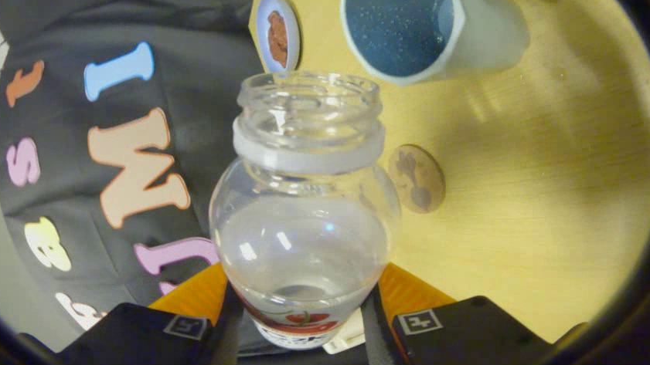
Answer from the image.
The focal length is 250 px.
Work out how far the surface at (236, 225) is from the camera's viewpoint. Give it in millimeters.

79mm.

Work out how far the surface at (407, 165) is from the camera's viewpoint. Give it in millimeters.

289mm.

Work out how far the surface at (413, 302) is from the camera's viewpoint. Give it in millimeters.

95mm.

